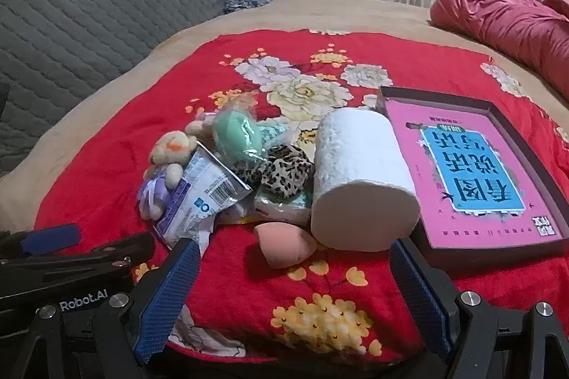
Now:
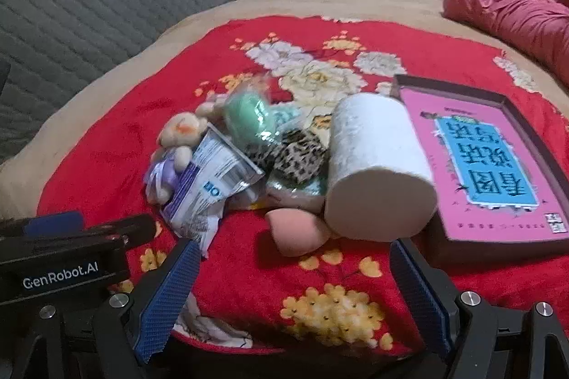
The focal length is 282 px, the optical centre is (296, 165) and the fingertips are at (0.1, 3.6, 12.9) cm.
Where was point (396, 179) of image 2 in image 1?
[378, 191]
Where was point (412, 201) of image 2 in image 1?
[394, 211]
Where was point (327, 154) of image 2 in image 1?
[312, 168]
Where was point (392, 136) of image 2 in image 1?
[374, 150]
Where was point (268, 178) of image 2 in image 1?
[256, 194]
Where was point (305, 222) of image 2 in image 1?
[292, 235]
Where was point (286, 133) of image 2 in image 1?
[272, 149]
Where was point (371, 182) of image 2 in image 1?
[353, 196]
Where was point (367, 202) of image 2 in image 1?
[350, 215]
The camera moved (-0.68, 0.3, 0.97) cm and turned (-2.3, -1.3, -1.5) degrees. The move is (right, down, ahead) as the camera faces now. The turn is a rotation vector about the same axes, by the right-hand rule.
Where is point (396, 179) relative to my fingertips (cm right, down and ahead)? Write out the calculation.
Same point in image 1: (378, 191)
Lens distortion: too large to triangulate
Depth by eye ≈ 19.3 cm
Right of the camera ≈ 7.1 cm
Down from the camera ≈ 1.0 cm
Offset = (right, down, depth) − fingertips = (7.1, 1.0, 19.3) − (0.1, 3.6, 12.9) = (7.0, -2.6, 6.4) cm
Between the fingers? no
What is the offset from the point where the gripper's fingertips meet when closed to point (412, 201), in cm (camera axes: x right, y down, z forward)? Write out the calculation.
Same point in image 1: (394, 211)
Lens distortion: too large to triangulate
Depth by eye ≈ 20.4 cm
Right of the camera ≈ 8.9 cm
Down from the camera ≈ 2.7 cm
Offset = (right, down, depth) − fingertips = (8.9, 2.7, 20.4) − (0.1, 3.6, 12.9) = (8.8, -0.9, 7.5) cm
Between the fingers? no
